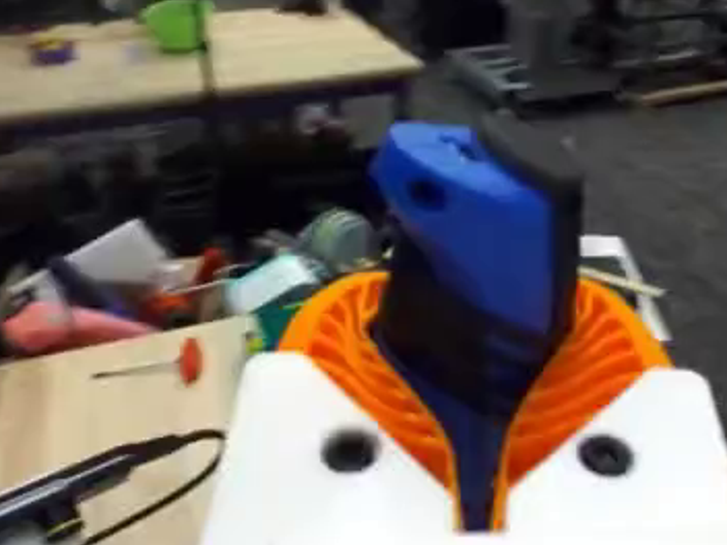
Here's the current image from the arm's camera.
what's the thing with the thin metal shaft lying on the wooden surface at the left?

a screwdriver

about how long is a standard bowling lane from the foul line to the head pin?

it's about 18 metres, or 60 feet.

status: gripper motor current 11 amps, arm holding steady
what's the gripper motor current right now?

the gripper motor current is 11 amps.

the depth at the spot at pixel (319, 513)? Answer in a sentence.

As far as I can tell, the spot at pixel (319, 513) is 10.2 centimetres from the camera.

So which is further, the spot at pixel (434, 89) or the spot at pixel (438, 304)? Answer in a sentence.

Comparing the spot at pixel (438, 304) and the spot at pixel (434, 89), the more distant object is the spot at pixel (434, 89).

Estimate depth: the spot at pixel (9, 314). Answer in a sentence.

The range from the camera to the spot at pixel (9, 314) is 117.0 centimetres.

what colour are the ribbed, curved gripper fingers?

orange

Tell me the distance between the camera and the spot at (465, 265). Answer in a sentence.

The spot at (465, 265) has a depth from the camera of 13.2 centimetres.

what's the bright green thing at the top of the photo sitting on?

a wooden table

